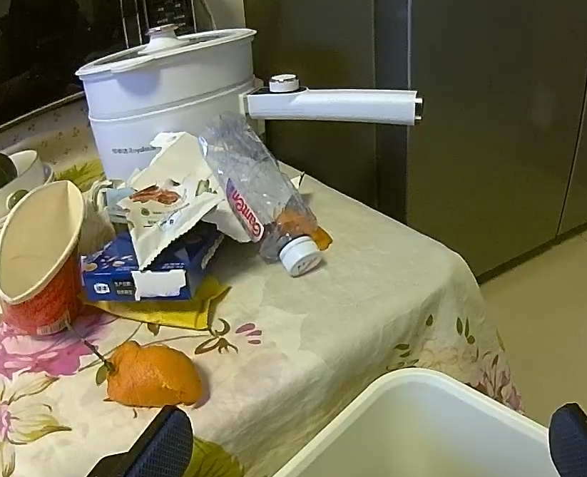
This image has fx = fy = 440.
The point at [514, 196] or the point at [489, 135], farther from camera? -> point at [514, 196]
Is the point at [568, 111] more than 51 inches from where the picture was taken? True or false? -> False.
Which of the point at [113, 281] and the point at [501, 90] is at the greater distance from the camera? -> point at [501, 90]
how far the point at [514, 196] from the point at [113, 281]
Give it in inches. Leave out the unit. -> 24.7
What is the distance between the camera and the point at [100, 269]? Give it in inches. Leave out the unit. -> 12.2
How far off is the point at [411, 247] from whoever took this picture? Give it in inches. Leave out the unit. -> 15.0
